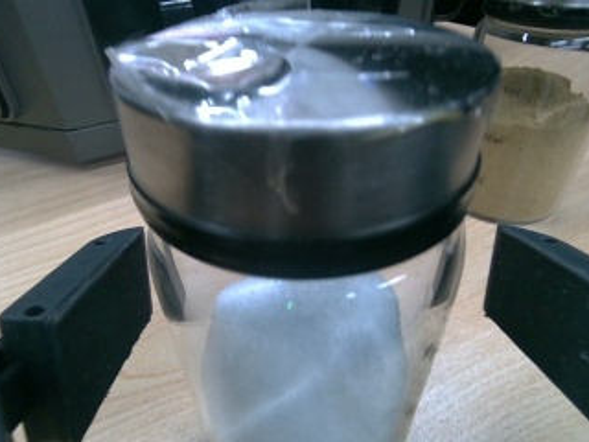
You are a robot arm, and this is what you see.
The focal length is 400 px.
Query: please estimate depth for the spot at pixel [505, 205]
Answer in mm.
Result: 181 mm
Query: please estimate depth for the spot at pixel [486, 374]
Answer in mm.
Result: 124 mm
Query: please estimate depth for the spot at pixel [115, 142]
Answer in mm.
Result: 219 mm
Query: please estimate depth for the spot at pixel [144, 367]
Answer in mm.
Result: 126 mm
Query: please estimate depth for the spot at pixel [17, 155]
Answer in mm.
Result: 243 mm
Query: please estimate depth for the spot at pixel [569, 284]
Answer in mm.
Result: 76 mm
